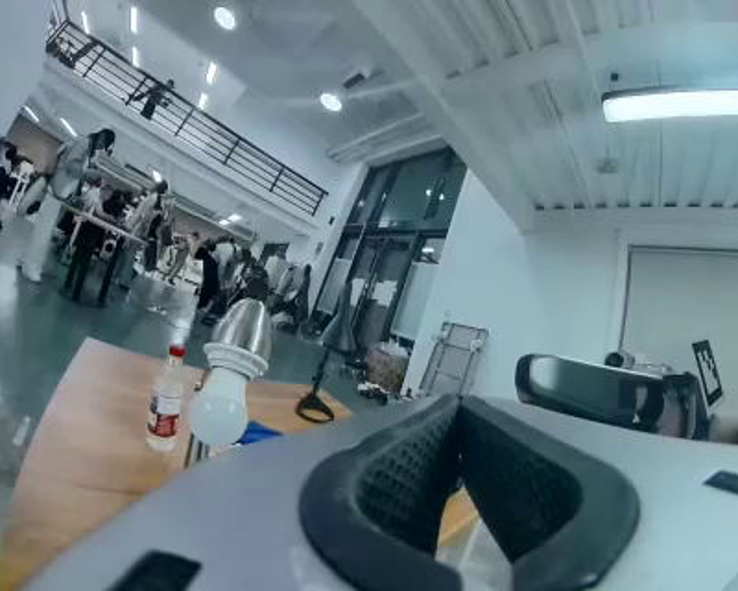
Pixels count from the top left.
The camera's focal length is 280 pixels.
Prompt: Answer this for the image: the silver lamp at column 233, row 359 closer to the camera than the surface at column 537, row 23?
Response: yes

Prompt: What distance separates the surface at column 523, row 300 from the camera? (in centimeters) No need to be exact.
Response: 273 cm

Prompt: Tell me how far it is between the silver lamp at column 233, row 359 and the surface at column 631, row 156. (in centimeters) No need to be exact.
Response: 267 cm

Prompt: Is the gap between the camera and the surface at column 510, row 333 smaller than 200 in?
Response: yes

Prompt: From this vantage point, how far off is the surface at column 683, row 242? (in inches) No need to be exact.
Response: 60 in

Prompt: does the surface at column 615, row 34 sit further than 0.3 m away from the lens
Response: yes

